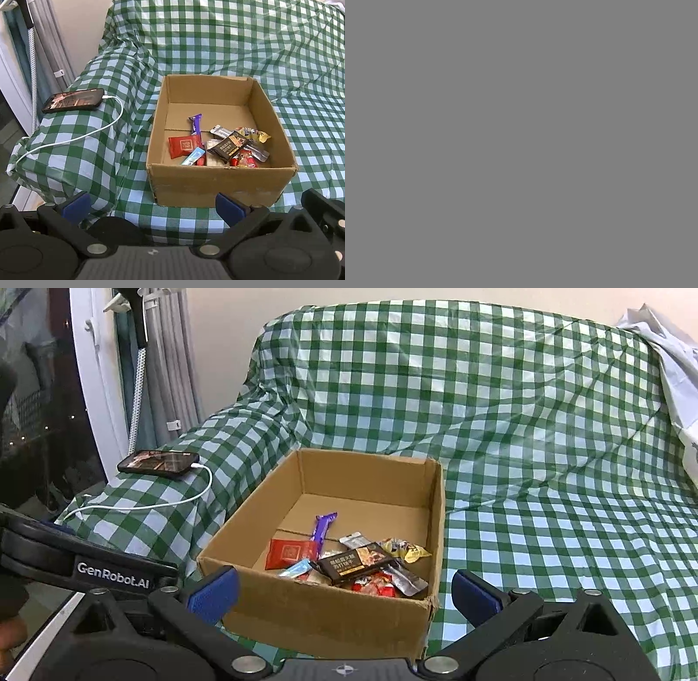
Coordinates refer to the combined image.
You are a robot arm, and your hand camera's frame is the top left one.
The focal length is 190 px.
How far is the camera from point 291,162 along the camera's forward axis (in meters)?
0.313

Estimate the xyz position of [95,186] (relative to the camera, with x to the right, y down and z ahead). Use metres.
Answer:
(-0.147, 0.088, 0.339)

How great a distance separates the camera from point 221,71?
26.91 inches

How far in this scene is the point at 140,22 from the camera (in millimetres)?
672

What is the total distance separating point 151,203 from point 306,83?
78.6 centimetres

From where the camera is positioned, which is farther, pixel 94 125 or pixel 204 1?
pixel 204 1

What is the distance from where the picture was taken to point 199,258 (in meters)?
0.054

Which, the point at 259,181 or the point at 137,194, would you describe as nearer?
the point at 259,181

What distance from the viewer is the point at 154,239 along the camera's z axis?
0.390 m

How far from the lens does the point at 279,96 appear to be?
65.3 cm

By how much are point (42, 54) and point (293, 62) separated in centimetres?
111.9

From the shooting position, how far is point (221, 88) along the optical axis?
22.17 inches

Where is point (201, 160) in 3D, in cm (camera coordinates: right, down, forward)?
(6.7, 4.7, 42.7)

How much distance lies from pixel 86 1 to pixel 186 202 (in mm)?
1043

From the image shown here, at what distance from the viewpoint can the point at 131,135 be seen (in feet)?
1.818

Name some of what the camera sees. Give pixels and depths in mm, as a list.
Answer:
- light blue stick (193, 156): 434 mm
- purple bar (196, 124): 497 mm
- open cardboard box (221, 180): 324 mm
- green checked cover (237, 39): 686 mm
- dark brown packet (228, 146): 416 mm
- red sachet (183, 146): 453 mm

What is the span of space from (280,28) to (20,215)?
3.115 feet

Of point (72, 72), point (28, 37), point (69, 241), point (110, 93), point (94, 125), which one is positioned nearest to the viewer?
point (69, 241)
